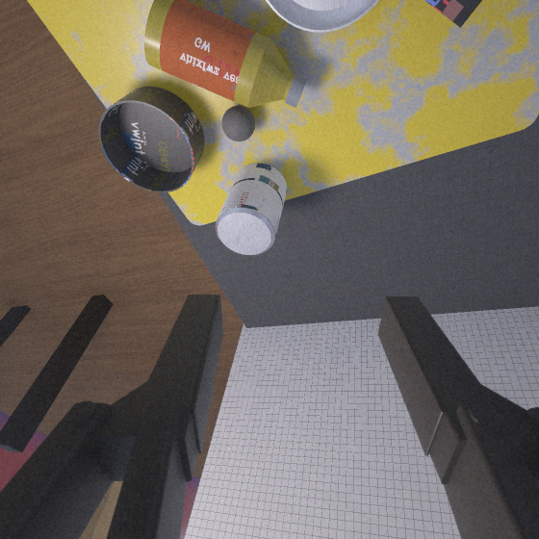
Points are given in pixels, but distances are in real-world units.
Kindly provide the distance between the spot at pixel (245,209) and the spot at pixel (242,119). 103mm.
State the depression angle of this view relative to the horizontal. 43°.
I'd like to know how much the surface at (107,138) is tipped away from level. 88°.
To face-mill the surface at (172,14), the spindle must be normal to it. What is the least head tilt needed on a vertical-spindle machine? 49°.
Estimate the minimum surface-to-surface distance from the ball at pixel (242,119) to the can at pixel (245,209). 40mm.
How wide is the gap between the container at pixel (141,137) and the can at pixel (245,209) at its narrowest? 51mm.
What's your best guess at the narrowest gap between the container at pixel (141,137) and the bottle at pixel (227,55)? 37mm.
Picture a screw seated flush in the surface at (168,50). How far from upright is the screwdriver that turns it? 2°.
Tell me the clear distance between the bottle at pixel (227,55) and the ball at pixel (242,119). 14mm.
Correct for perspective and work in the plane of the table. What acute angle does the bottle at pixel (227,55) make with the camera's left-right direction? 19°.
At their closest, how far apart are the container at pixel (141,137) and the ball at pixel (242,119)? 36mm.
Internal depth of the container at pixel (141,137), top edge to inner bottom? 45mm.
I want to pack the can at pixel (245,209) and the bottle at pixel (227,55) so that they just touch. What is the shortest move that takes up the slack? 85mm.
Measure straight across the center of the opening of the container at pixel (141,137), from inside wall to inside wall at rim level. 116mm.
